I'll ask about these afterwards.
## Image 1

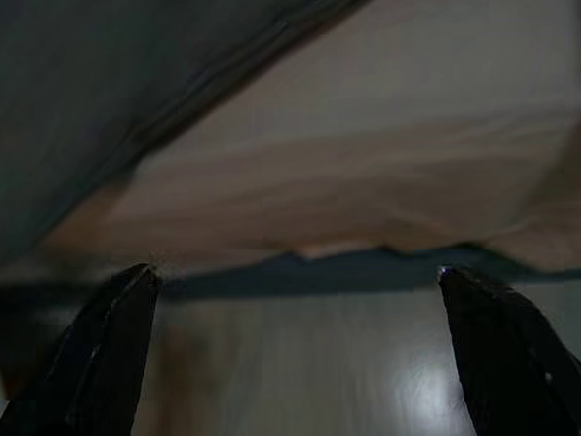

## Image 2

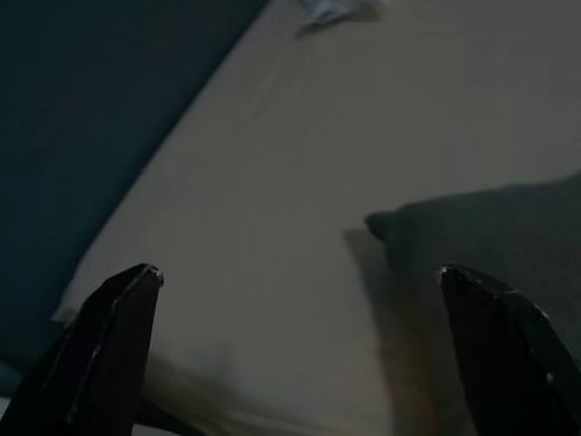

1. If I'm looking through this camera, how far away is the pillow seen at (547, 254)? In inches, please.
The depth is 12.5 inches.
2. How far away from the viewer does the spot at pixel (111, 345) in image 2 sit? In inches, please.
3.1 inches or so.
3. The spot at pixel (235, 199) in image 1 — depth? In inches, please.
Depth: 16.6 inches.
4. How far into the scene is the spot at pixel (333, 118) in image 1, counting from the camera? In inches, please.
13.9 inches from the camera.
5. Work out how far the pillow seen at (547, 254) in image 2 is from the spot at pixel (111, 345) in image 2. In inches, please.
Somewhere around 12.1 inches.
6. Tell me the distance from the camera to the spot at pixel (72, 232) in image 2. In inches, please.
21.9 inches or so.
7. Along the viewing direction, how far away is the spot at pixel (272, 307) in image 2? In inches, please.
18.1 inches.
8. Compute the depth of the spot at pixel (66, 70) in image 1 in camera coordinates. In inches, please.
About 12.2 inches.
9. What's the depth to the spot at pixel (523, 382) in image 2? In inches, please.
It's roughly 3.1 inches from the lens.
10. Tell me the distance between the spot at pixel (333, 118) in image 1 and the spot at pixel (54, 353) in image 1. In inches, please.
My estimate is 11.9 inches.
